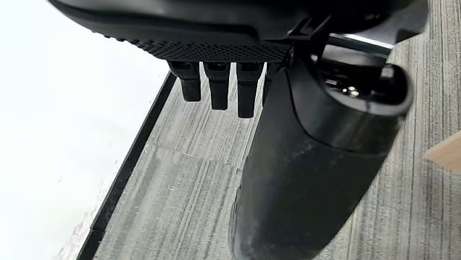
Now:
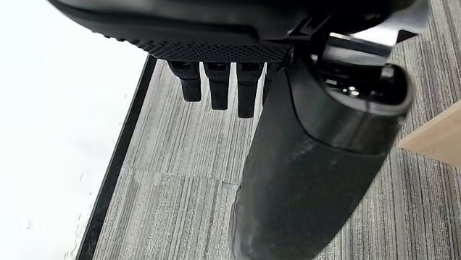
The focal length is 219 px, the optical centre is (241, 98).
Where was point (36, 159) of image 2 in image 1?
[74, 121]
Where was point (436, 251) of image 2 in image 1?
out of view
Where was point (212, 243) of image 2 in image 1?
[220, 225]
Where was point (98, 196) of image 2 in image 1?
[122, 166]
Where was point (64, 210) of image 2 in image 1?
[91, 172]
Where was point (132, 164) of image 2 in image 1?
[155, 141]
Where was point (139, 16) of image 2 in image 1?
on the gripper
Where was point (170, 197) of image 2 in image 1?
[186, 176]
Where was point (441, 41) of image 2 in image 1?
out of view
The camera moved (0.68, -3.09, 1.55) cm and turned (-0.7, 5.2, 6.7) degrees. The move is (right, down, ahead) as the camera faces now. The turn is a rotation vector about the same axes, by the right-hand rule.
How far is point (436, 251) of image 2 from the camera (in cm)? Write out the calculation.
In image 1: out of view, so can't triangulate
Depth: about 44.3 cm
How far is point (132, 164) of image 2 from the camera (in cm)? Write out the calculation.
In image 1: (155, 141)
Lens distortion: small
Without the rotation = (155, 141) rotated by (0.7, -5.2, -6.7) degrees = (137, 151)
Parallax in y = 151 - 164 = -13 px
Pixels from centre = 151 - 98 = 53 px
Depth = (focal length * move down - pixels from centre * move ahead) / parallax = (219 * (-3.09) - 53 * 1.55) / (-13) = (-676.71 - 82.15) / (-13) = -758.86 / (-13) = 58.4 cm
